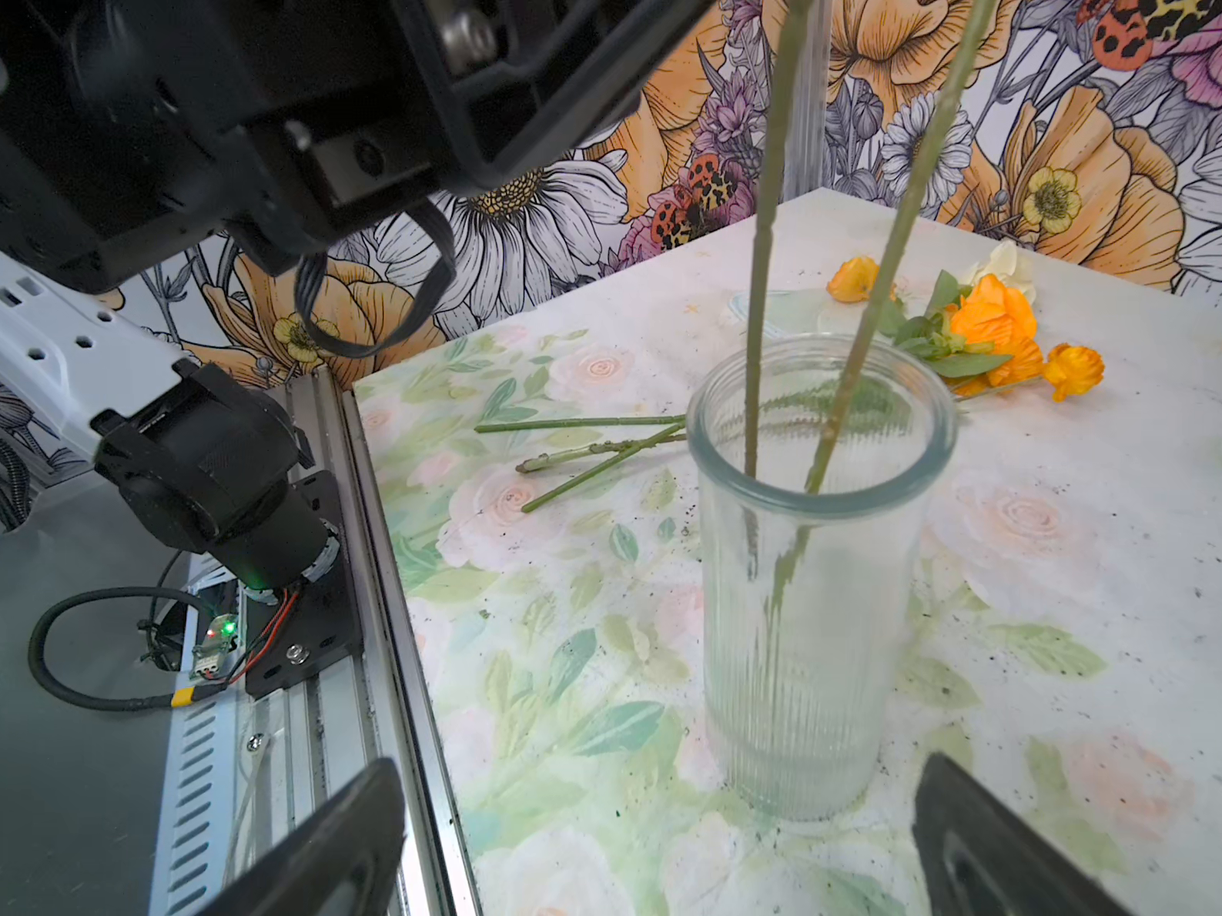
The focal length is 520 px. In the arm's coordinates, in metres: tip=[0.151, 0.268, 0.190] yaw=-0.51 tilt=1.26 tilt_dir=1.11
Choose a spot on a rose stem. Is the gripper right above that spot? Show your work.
Rose stem: pixel (614, 463)
Spot straight below the gripper: below the image
Error right in the image ≈ -0.061 m
Error up in the image ≈ 0.287 m
Image right, in the arm's axes = (cos(yaw), sin(yaw)) = (cos(-0.51), sin(-0.51)) = (0.873, -0.488)
Image up, in the arm's axes = (-sin(yaw), cos(yaw)) = (0.488, 0.873)
Move = error right × image right + error up × image up = -0.061 × (0.873, -0.488) + 0.287 × (0.488, 0.873) = (0.087, 0.280) m
Target = tip + move = (0.151, 0.268) + (0.087, 0.280) = (0.238, 0.548) m
Length of the move = √(0.087² + 0.280²) = 0.293 m
Lined up (within 0.02 m)? 0.293 ≥ 0.02, so no
